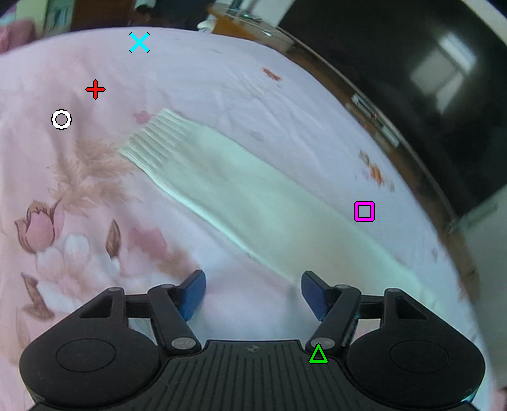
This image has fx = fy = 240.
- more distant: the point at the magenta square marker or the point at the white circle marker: the point at the magenta square marker
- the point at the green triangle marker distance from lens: 5.8 cm
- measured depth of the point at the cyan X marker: 22.7 cm
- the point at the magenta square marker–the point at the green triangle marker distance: 25.6 cm
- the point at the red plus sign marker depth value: 16.1 cm
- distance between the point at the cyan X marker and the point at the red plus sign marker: 13.4 cm
